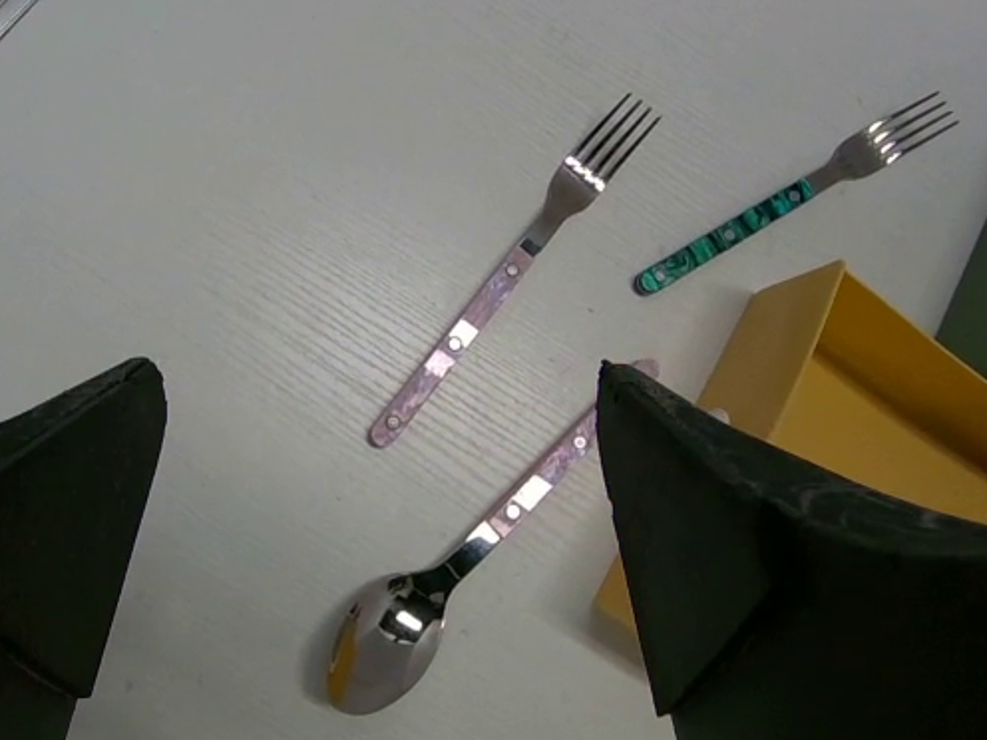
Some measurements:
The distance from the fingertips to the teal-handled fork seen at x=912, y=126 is 44.1 cm.
